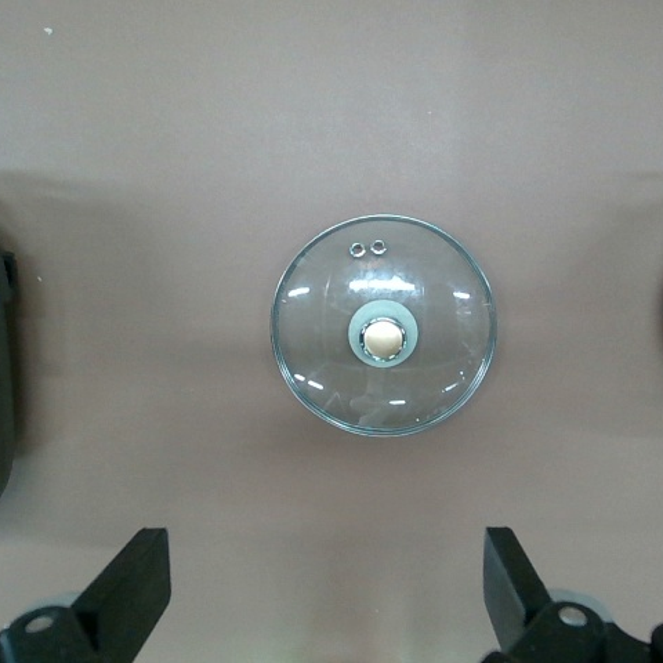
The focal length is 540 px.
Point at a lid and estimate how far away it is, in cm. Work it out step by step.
Pixel: (383, 311)
Opposite edges: (271, 325), (495, 325)
Apparent size = 495 - 271 = 224 px
Actual size: about 23.7 cm
Distance from the camera = focal length * actual size / apparent size = 540 * 23.7 / 224 = 57.1 cm
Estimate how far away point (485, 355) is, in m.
0.571
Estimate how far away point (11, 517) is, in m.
0.626
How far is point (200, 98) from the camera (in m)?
0.530
